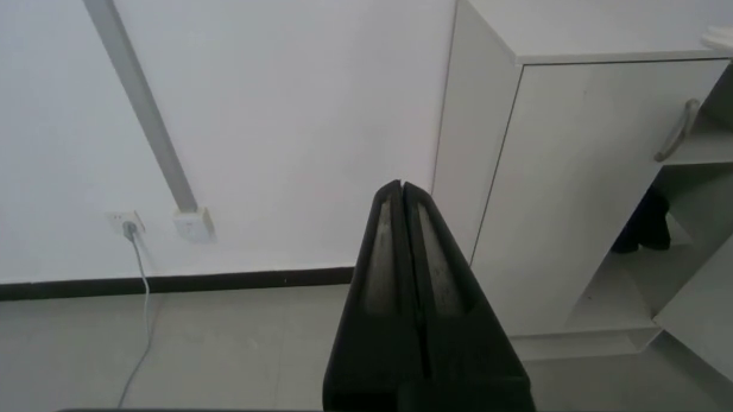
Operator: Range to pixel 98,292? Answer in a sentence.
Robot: The distance from the camera to pixel 98,292 is 102.4 centimetres.
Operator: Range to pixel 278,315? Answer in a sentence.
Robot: The distance from the camera to pixel 278,315 is 99.0 centimetres.
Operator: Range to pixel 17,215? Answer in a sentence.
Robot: The distance from the camera to pixel 17,215 is 84.1 centimetres.
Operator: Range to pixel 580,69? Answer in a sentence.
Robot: The distance from the camera to pixel 580,69 is 39.6 centimetres.
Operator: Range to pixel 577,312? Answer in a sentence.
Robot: The distance from the camera to pixel 577,312 is 85.3 centimetres.
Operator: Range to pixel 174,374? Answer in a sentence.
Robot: The distance from the camera to pixel 174,374 is 89.5 centimetres.
